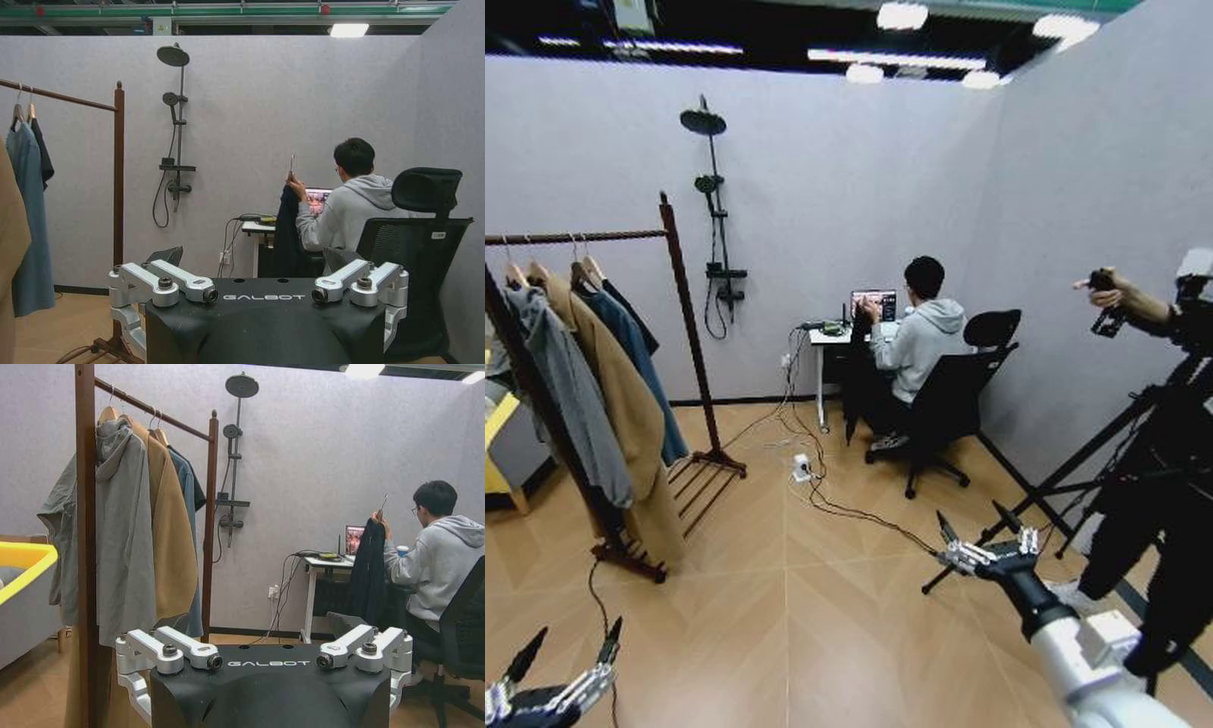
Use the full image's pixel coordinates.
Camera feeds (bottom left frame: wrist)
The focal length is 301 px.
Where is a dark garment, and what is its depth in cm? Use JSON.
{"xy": [369, 569], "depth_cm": 160.4}
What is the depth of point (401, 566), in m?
1.519
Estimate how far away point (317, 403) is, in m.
2.324
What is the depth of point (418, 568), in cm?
149.3
